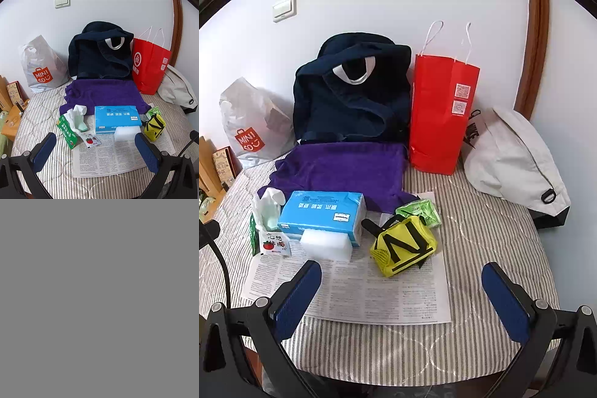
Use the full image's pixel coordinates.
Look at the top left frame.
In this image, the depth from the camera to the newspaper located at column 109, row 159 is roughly 24.3 centimeters.
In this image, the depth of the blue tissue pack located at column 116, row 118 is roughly 29.3 centimeters.
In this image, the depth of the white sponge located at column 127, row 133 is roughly 26.4 centimeters.
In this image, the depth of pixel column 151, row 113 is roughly 34.7 centimeters.
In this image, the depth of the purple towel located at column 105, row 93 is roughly 46.5 centimeters.
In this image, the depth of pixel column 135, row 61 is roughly 48.9 centimeters.
